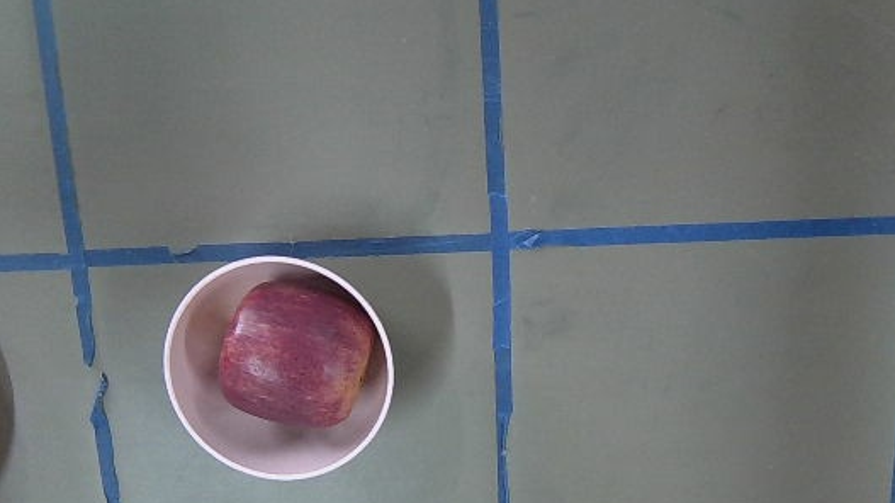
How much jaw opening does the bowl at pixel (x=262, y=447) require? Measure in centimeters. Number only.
11.8
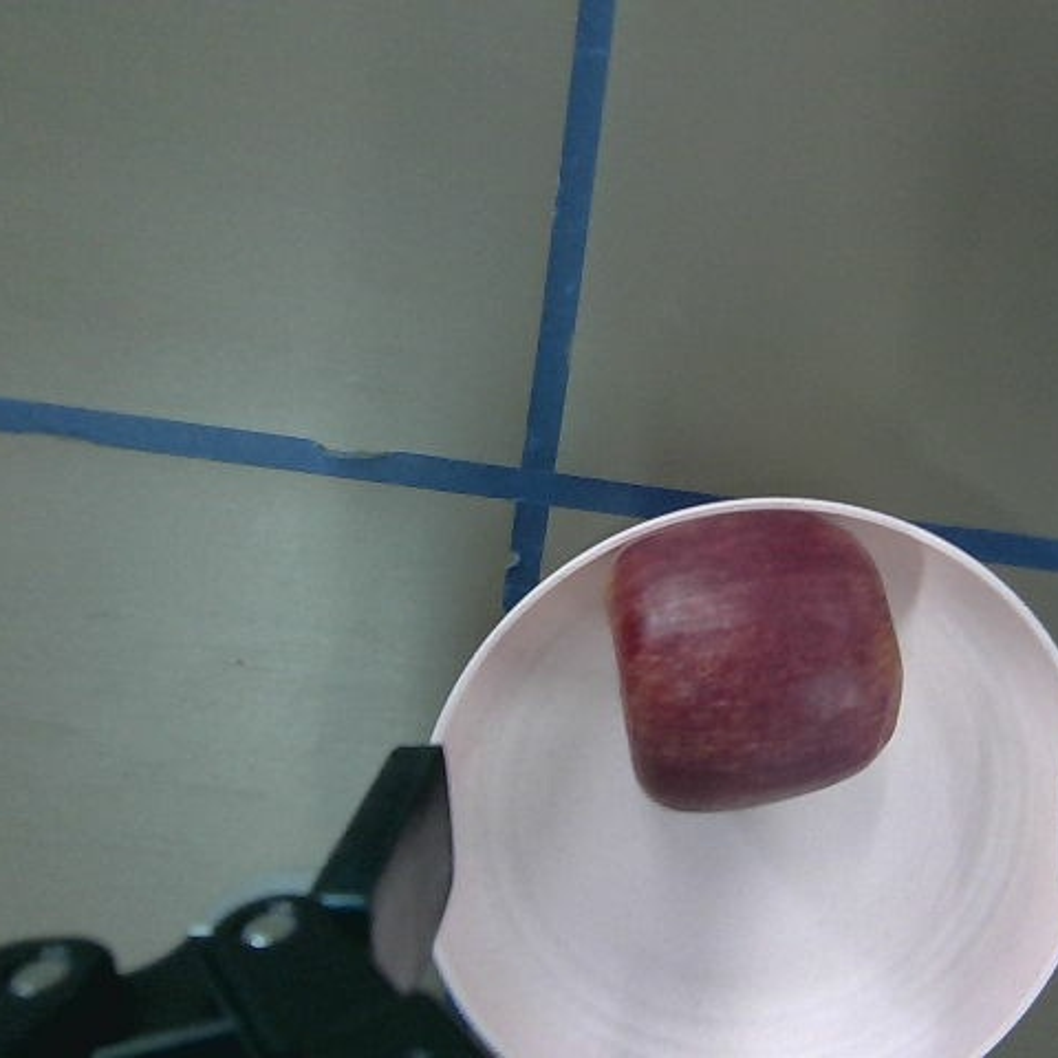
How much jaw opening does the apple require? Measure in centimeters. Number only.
6.5
